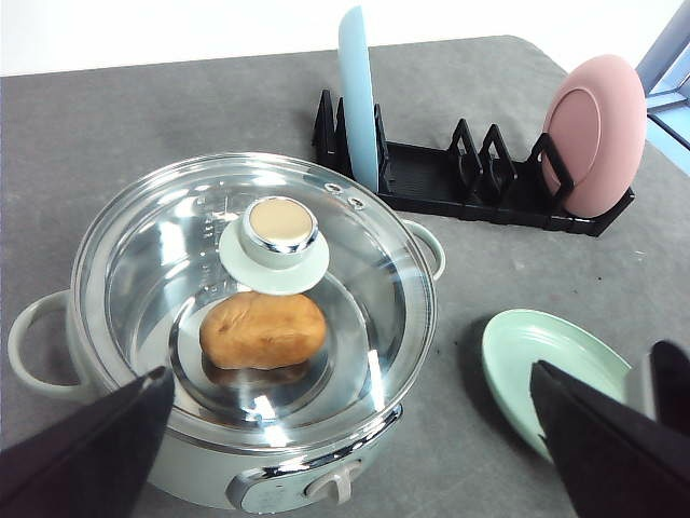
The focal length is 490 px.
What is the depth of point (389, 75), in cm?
82.9
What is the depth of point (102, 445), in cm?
8.3
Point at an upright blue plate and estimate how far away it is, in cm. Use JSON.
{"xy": [357, 97], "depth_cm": 46.9}
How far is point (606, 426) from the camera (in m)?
0.086
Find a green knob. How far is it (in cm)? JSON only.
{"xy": [278, 229], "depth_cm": 29.5}
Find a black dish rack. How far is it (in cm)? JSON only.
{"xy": [453, 178], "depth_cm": 67.5}
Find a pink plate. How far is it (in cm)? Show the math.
Pixel: (598, 135)
Edge pixels: (582, 64), (616, 201)
Size in the image = sqrt((616 - 582)^2 + (201 - 64)^2) = 141 px
Real size ≈ 17.6 cm
Depth = focal length * real size / size in the image = 490 * 17.6 / 141 = 61.2 cm
